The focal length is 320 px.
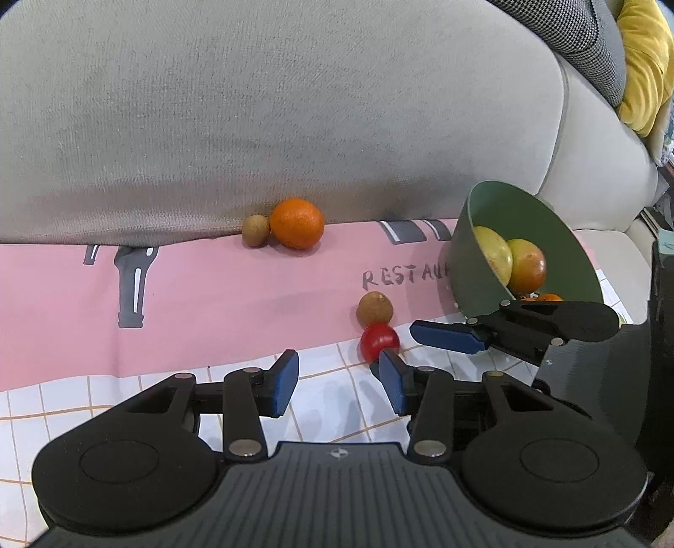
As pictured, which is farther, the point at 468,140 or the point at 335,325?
the point at 468,140

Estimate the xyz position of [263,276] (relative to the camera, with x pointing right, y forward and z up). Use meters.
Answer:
(-0.059, 0.248, 0.005)

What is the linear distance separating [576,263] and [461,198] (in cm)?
15.6

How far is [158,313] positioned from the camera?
0.20 metres

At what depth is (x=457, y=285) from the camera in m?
0.25

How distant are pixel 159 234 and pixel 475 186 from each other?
282 millimetres

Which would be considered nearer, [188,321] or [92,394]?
[92,394]

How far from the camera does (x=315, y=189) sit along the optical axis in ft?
0.86

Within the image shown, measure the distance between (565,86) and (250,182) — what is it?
1.475 feet

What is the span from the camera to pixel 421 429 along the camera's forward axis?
0.224 ft

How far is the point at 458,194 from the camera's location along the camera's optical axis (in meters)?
0.33

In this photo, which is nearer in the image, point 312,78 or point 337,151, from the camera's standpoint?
point 312,78

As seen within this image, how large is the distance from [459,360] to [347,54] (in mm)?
246

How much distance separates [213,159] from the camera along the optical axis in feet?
0.69

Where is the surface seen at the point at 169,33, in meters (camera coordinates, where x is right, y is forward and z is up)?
(-0.107, 0.133, 0.158)

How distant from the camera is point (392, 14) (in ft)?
0.58

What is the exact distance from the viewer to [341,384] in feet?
0.62

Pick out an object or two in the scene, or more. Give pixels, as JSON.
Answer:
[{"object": "red fruit", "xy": [378, 342]}]
